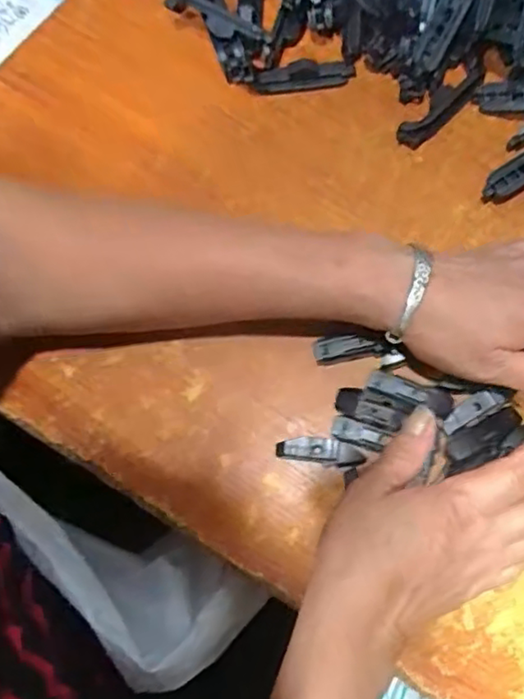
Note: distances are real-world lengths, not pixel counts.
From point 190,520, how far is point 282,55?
316mm

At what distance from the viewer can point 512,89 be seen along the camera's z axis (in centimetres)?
40.6

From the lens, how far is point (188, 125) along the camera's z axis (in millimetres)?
445

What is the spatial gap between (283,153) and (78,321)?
17.8 cm

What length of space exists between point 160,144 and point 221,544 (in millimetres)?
265

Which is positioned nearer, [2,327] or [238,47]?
[2,327]

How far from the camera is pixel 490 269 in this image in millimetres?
339

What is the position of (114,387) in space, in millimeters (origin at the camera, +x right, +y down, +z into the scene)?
(-87, 24, 404)

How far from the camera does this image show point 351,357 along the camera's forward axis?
38.2 cm

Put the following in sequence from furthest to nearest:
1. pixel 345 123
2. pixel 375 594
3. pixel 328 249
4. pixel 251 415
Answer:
pixel 345 123
pixel 251 415
pixel 328 249
pixel 375 594

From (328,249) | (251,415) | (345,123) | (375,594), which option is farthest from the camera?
(345,123)

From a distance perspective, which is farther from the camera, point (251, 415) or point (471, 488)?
point (251, 415)

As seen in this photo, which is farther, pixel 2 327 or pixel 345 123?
pixel 345 123

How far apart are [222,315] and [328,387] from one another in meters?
0.078

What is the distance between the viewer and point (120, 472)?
38.9 cm

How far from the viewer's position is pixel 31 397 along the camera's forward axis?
0.408 m

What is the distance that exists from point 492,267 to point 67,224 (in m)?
0.225

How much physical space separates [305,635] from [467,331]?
0.559ft

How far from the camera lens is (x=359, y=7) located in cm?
41.8

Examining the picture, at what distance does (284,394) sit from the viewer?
15.27 inches

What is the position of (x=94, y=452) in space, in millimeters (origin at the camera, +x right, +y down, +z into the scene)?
(-97, 62, 395)

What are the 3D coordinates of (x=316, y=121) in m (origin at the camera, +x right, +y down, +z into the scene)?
(0.040, -0.155, 0.434)

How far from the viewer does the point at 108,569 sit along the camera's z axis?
1.409ft
